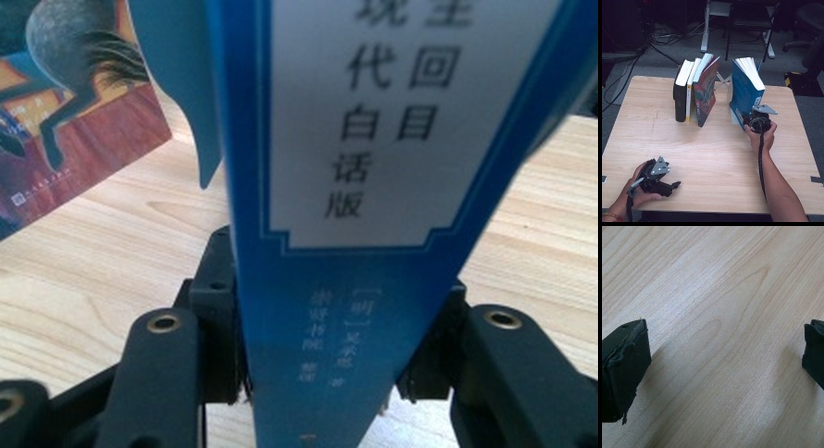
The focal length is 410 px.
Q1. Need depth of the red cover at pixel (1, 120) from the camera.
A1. About 17.4 cm from the camera.

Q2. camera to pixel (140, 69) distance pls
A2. Roughly 22.7 cm from the viewpoint.

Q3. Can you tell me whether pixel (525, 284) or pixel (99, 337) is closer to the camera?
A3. Pixel (99, 337) is closer.

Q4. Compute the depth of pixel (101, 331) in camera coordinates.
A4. Pixel (101, 331) sits about 16.3 cm away.

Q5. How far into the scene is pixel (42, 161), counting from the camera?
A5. It's about 19.4 cm away.

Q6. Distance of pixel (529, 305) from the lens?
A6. Somewhere near 18.9 cm.

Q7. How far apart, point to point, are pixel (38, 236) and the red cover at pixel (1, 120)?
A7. They're about 5.7 cm apart.

